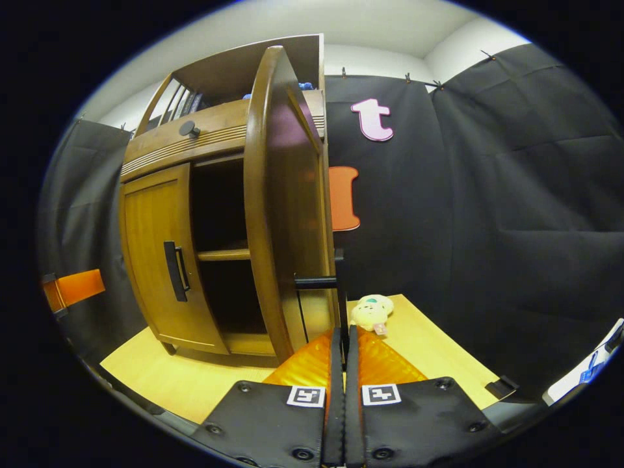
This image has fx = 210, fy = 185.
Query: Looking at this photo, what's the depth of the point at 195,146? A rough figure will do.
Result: 38 cm.
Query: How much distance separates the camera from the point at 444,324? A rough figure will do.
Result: 96 cm.
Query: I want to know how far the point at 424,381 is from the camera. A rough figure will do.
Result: 5 cm.
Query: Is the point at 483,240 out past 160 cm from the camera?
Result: No.
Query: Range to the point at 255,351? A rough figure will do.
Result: 47 cm.
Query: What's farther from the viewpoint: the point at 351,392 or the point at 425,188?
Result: The point at 425,188.
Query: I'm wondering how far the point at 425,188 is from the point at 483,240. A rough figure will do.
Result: 44 cm.
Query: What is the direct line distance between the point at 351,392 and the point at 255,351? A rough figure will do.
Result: 53 cm.
